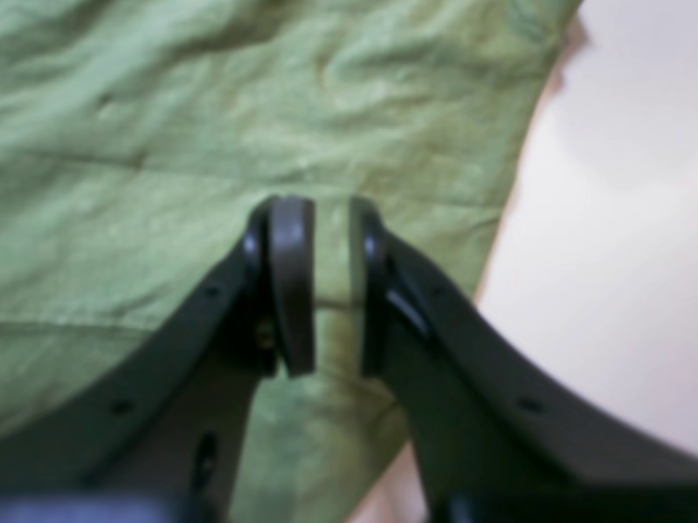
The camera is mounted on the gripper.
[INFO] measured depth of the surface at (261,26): 160 millimeters.
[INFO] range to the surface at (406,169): 162 millimeters.
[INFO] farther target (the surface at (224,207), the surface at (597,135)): The surface at (597,135).
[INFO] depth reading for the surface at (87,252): 134 millimeters.
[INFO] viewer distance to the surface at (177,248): 137 millimeters.
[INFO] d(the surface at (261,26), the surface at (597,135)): 139 millimeters.
